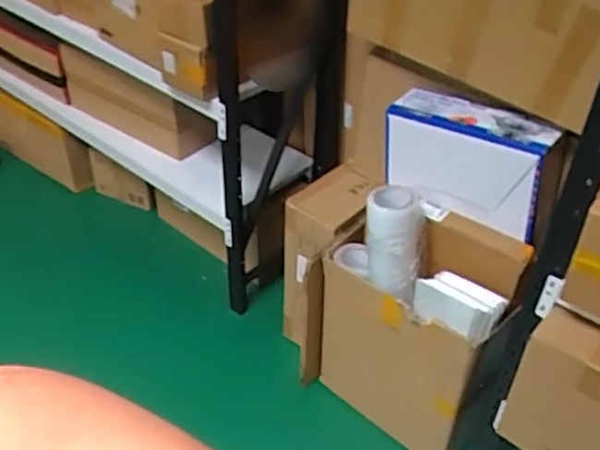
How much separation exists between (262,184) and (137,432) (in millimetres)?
1683

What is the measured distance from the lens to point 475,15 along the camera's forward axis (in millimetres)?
1202

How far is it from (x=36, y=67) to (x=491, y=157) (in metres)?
1.57

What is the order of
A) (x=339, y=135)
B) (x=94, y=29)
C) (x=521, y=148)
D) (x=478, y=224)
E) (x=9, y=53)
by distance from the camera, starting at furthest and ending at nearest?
(x=9, y=53) → (x=339, y=135) → (x=94, y=29) → (x=478, y=224) → (x=521, y=148)

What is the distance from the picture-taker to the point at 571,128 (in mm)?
1249

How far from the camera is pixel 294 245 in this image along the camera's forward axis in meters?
1.76

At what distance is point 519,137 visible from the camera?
1249mm

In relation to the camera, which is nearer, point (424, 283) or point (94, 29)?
point (424, 283)

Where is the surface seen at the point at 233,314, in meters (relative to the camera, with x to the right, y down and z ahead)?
(-0.218, 0.294, 2.094)

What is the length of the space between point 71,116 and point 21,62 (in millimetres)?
263

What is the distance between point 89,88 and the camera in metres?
2.04

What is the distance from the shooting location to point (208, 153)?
2.02 meters

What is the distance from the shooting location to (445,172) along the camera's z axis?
1.36 meters

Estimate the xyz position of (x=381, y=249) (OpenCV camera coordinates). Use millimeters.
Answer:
(175, 52, 1376)

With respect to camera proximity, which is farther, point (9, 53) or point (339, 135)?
point (9, 53)

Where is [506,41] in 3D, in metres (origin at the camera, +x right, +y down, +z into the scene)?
(0.388, -0.345, 1.208)

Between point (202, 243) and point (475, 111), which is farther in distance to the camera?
point (202, 243)

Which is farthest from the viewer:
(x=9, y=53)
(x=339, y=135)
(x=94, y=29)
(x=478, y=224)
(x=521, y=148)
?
(x=9, y=53)

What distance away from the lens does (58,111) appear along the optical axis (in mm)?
2203

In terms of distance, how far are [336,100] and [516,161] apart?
0.77 metres

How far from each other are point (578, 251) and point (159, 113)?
1.32 metres

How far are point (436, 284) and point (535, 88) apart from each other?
17.19 inches

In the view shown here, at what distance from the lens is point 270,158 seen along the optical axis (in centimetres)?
204.9
